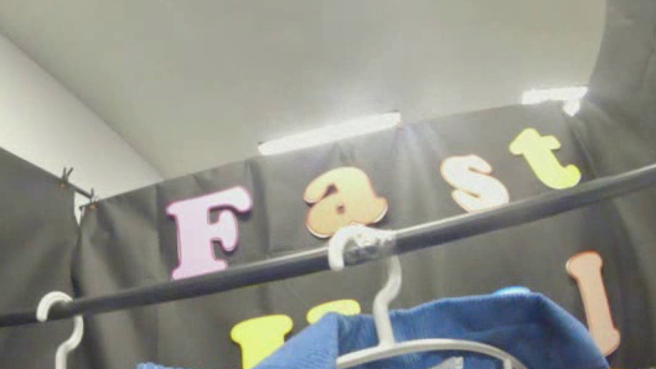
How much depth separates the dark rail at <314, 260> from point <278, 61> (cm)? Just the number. 204
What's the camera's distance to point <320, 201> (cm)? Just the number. 125
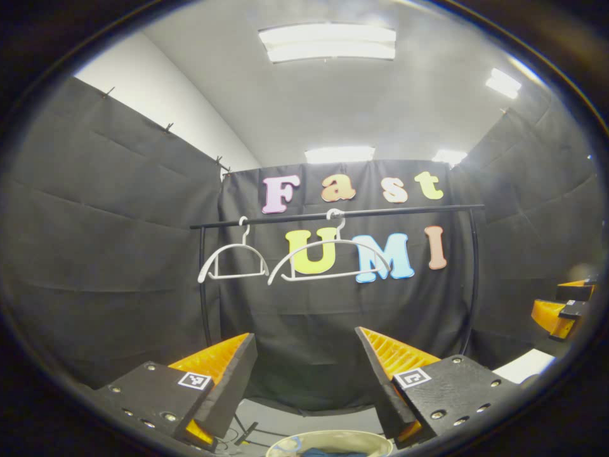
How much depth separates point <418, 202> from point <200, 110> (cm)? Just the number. 26
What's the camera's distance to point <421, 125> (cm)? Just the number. 203
